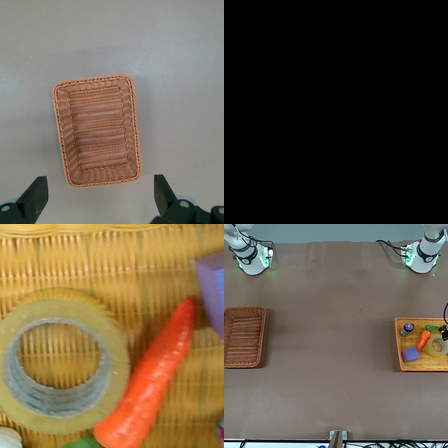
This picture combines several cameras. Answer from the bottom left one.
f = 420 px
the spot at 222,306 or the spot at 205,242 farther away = the spot at 205,242
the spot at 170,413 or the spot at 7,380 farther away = the spot at 170,413
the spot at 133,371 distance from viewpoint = 35.3 centimeters
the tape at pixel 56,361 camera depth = 37.3 centimeters
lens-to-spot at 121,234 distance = 34.0 centimeters
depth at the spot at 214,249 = 34.4 centimeters
